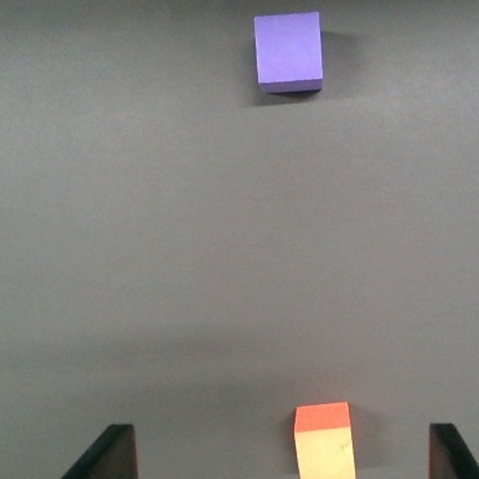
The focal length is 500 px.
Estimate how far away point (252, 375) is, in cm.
58.3
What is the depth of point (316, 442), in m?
0.531
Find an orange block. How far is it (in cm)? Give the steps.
Position in the image: (326, 444)
Opposite edges: (294, 446), (353, 440)
Span in the image = sqrt((353 - 294)^2 + (446 - 440)^2) = 59 px
True span: about 6.3 cm
Distance = focal length * true span / span in the image = 500 * 6.3 / 59 = 53.4 cm
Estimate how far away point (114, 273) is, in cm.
56.6
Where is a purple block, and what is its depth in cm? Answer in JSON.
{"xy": [288, 49], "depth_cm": 46.7}
